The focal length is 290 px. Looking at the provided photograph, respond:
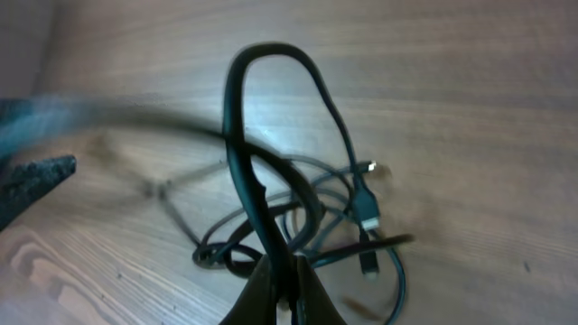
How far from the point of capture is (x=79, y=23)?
2.219 ft

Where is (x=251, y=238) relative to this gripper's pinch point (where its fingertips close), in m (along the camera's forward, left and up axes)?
(0.276, 0.043, -0.062)

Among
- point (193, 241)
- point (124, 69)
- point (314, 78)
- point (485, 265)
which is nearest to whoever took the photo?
point (485, 265)

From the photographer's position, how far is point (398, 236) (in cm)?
29.3

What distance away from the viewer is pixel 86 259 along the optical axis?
52.6 centimetres

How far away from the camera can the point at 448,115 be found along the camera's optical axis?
0.948 feet

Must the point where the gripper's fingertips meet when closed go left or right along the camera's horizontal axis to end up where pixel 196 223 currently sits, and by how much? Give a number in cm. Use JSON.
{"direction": "left", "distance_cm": 12.8}

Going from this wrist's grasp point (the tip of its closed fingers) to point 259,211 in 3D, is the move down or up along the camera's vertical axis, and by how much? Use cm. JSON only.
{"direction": "up", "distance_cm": 2.0}

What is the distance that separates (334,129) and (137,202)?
350 mm

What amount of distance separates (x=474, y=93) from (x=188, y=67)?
40.4 cm

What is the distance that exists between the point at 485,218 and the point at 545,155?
7.2cm

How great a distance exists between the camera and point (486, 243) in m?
0.258

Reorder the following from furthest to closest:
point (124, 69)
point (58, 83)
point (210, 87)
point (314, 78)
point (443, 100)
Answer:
point (58, 83) → point (124, 69) → point (210, 87) → point (314, 78) → point (443, 100)

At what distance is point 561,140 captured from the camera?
0.806ft

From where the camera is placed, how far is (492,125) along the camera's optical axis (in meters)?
0.270

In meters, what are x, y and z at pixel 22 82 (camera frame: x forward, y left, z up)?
(0.712, 0.647, 0.195)

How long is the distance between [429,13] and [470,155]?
15.9cm

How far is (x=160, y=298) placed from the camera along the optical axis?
0.428m

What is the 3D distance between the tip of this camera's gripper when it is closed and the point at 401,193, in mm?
235

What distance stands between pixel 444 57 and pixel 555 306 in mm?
238

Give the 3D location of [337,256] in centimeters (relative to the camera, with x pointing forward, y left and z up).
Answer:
(31.1, -5.5, -10.1)

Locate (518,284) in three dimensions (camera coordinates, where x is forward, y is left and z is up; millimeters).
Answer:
(244, -196, -104)

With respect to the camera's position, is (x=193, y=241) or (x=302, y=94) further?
(x=193, y=241)

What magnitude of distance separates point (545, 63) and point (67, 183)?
769 millimetres

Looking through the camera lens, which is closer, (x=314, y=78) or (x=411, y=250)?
(x=411, y=250)

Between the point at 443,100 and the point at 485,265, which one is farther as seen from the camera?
the point at 443,100

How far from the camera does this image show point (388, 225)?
0.980ft
